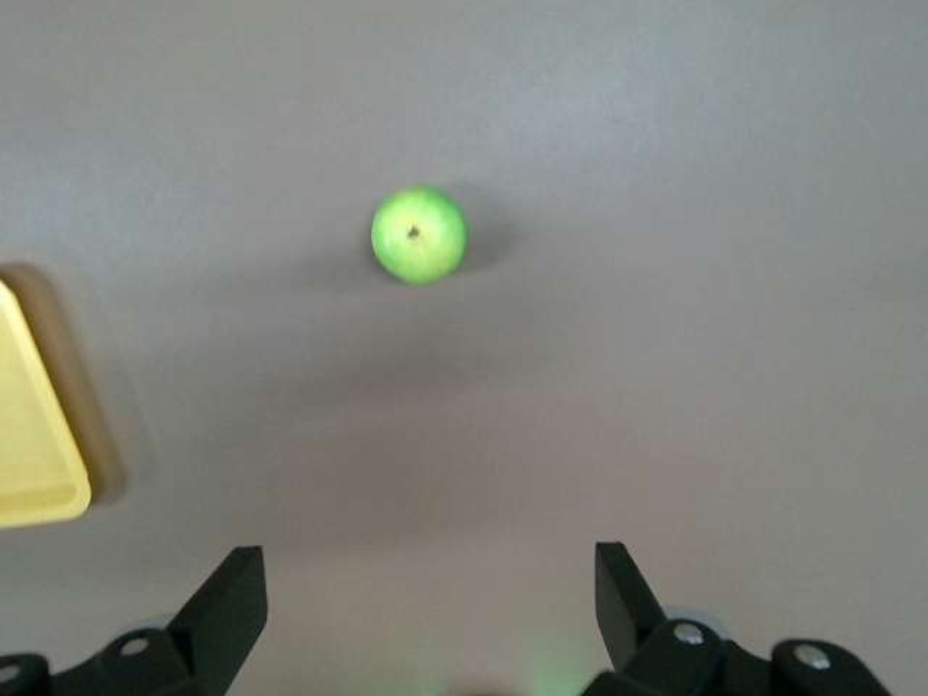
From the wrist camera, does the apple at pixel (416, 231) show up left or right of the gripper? left
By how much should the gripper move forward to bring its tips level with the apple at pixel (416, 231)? approx. 11.3 inches
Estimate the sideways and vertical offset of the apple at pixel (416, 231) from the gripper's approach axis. 1.0 inches to the left and 4.7 inches up
